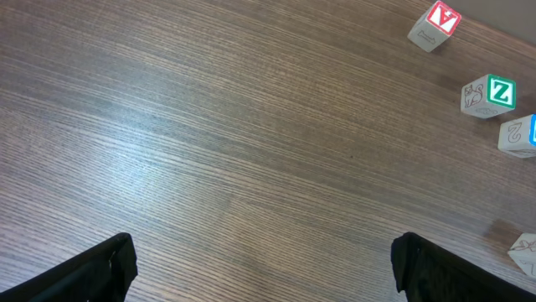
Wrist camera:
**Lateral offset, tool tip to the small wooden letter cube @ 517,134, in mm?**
243 mm right

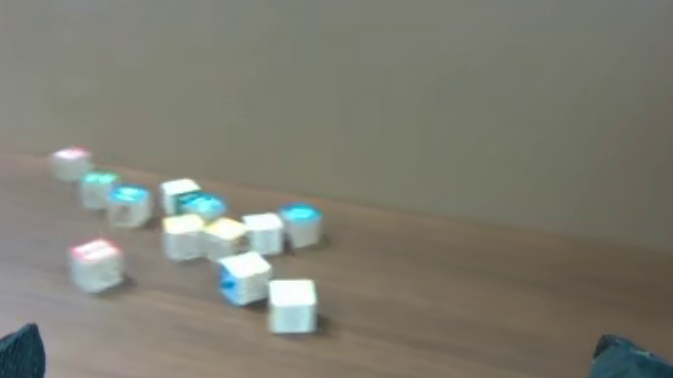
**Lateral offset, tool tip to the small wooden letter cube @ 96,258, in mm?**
180 mm left

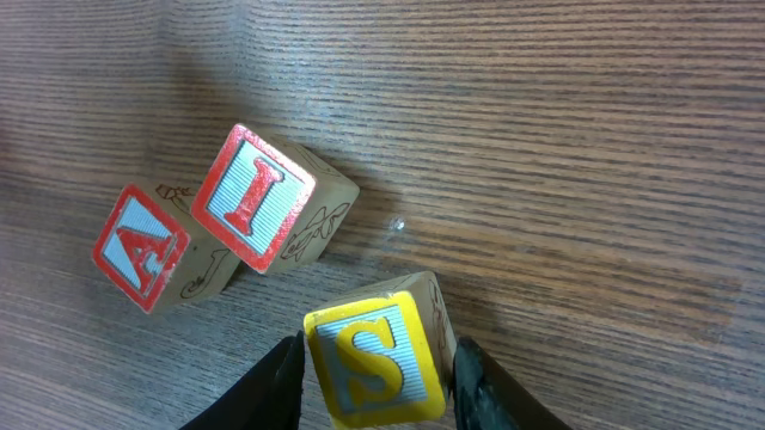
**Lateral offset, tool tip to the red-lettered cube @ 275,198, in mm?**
26 mm left

